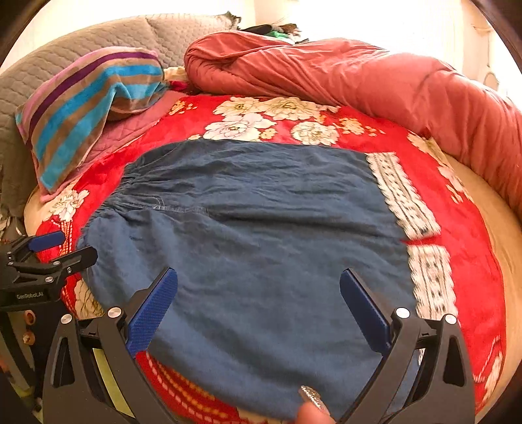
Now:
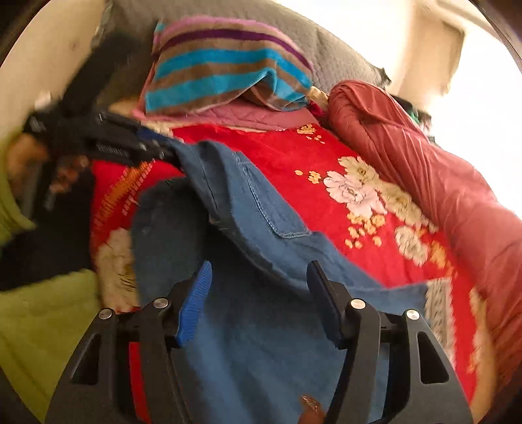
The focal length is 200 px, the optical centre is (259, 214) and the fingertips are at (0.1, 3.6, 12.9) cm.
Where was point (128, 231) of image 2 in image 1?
[81, 278]
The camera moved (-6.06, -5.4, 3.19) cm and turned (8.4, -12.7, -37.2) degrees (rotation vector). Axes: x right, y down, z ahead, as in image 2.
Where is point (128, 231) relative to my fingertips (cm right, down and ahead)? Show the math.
In image 1: (81, 278)
Lens distortion: too large to triangulate
Depth ≈ 19.6 cm
Right of the camera ≈ -15.2 cm
Down from the camera ≈ 1.9 cm
Offset = (right, down, depth) − fingertips = (-15.2, 1.9, 19.6) − (0.1, 3.6, 12.9) = (-15.3, -1.7, 6.7) cm
Between the fingers? no
